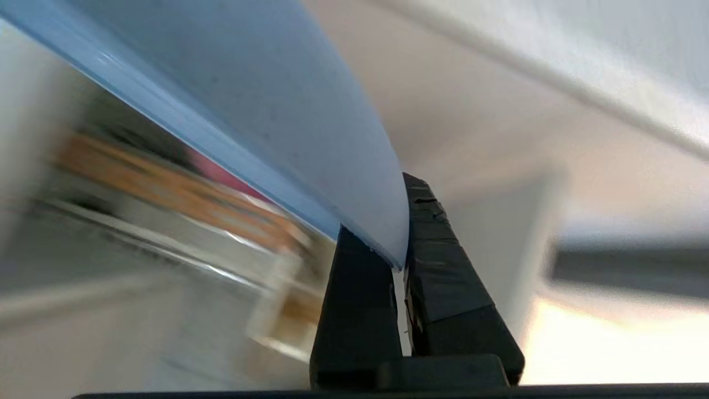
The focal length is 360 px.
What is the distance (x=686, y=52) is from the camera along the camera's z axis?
28.3cm

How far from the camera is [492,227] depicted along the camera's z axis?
40.7cm

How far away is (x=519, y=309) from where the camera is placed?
11.65 inches

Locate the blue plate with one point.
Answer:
[266,111]

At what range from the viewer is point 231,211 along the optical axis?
0.50 meters

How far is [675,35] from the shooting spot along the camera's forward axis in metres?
0.28

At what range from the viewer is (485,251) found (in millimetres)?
397
